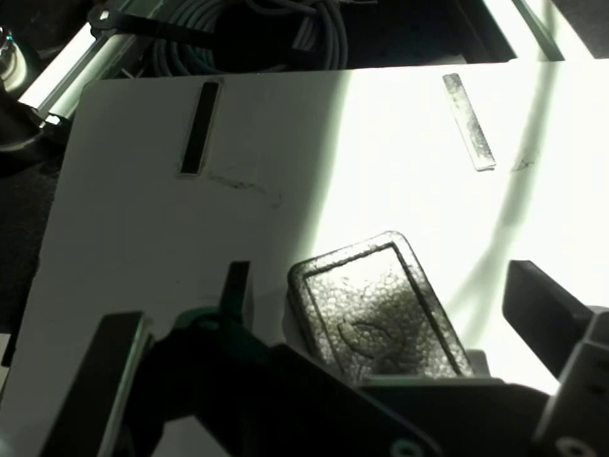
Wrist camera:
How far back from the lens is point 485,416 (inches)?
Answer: 3.4in.
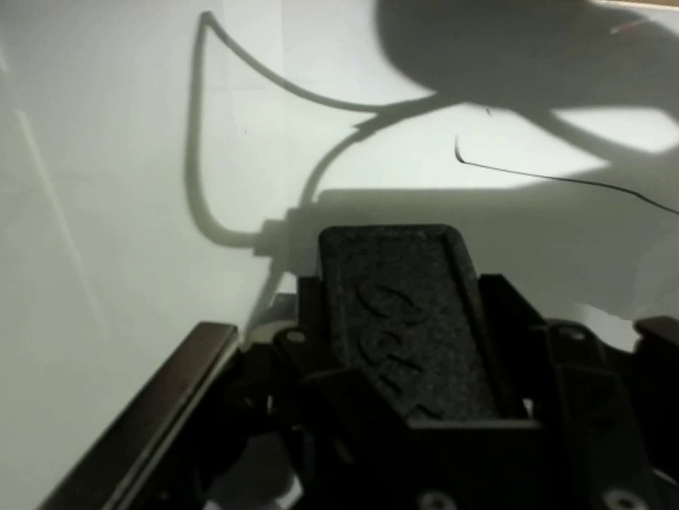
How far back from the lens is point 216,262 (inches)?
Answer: 8.9in.
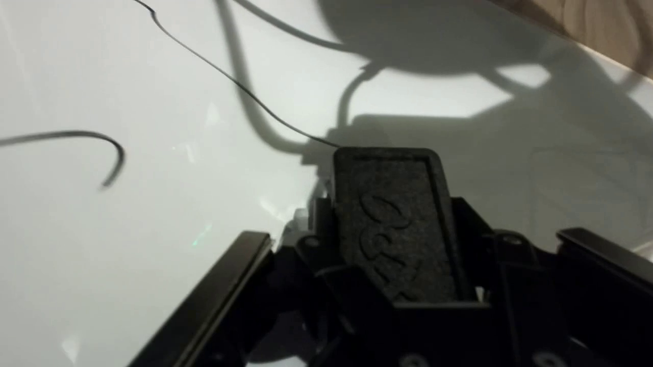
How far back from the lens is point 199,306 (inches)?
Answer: 3.6in.
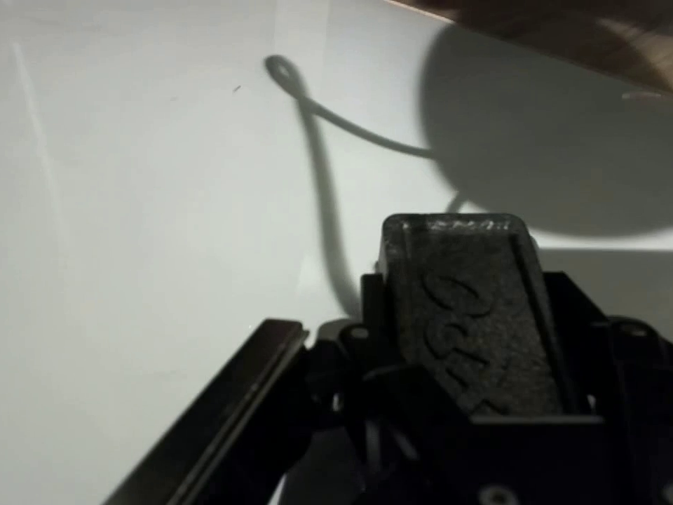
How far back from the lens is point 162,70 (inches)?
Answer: 12.8in.
